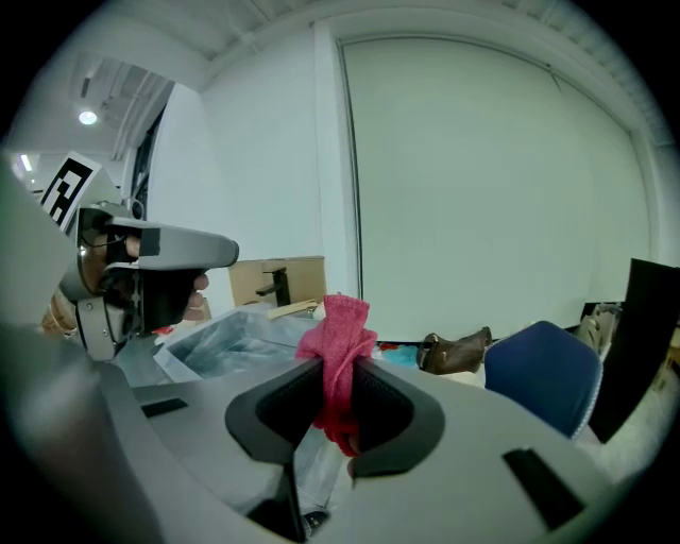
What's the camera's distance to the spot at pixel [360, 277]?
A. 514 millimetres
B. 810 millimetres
B
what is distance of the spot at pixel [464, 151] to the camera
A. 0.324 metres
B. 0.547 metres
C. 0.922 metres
B
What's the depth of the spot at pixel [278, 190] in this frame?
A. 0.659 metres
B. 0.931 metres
A
